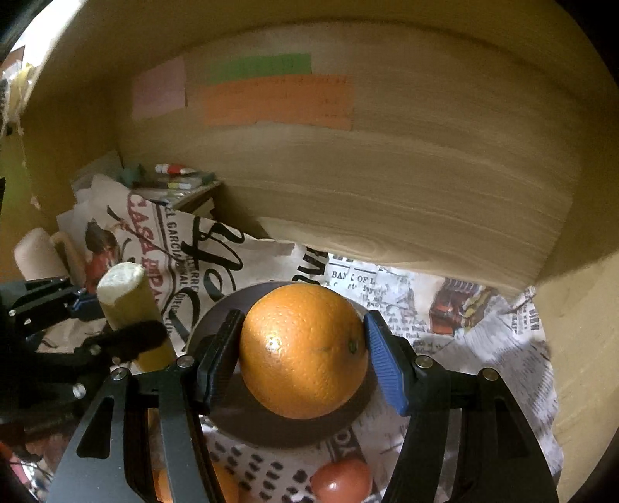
please estimate depth for pixel (275,368)
Give it in cm. Return JSON. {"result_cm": 8.5}
please estimate depth for pixel (159,113)
Give it in cm. Return JSON. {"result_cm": 28.2}
please estimate depth for pixel (231,243)
Give it in cm. Return JSON. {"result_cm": 28.7}
please estimate depth for pixel (468,209)
Give it in cm. Return JSON. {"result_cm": 22.9}
please estimate depth for pixel (135,158)
Give it in cm. Return JSON. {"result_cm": 35.2}
please estimate depth for pixel (448,250)
Give it in cm. Return JSON. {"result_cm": 27.0}
Work out how far pixel (462,326) is from the camera's viewpoint. Give it in cm. Return JSON. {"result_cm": 26.1}
